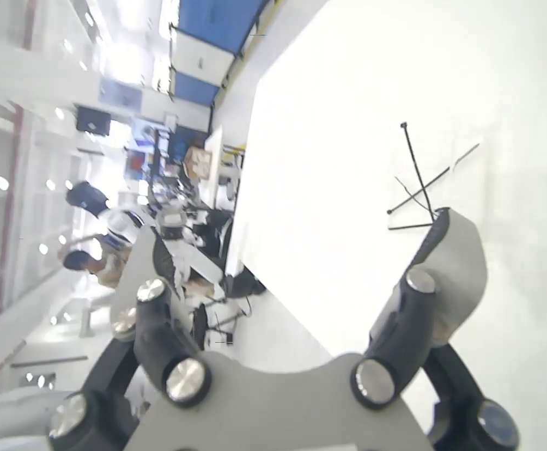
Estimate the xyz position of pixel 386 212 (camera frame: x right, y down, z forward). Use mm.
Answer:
(128, -15, 268)

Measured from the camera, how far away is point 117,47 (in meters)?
4.894

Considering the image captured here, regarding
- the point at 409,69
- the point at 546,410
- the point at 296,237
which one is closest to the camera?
the point at 546,410

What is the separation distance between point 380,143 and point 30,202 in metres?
7.217

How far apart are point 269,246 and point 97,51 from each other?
6793 mm

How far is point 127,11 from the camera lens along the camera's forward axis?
4690 millimetres

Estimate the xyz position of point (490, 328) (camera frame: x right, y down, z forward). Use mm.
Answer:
(159, 75, 173)

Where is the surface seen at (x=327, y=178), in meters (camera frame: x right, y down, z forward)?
(0.090, -0.076, 0.385)

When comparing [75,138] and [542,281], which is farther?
[75,138]

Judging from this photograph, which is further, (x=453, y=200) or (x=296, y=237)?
(x=296, y=237)

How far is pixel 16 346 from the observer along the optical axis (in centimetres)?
482.4

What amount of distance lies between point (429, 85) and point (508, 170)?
12.1 centimetres

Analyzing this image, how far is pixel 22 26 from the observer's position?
14.988 feet

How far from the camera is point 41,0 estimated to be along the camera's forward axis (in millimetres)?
4511

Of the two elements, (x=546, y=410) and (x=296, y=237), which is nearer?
(x=546, y=410)

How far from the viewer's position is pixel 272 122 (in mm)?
624

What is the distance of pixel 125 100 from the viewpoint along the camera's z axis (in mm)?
4791

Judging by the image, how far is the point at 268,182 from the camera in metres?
0.612

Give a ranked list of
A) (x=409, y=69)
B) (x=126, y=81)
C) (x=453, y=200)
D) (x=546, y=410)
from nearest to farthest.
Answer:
(x=546, y=410)
(x=453, y=200)
(x=409, y=69)
(x=126, y=81)

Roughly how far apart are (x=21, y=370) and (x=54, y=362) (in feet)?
1.476

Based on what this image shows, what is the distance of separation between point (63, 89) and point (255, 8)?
3.946 m

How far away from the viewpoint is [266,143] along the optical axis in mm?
652

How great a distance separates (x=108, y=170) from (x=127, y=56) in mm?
2326
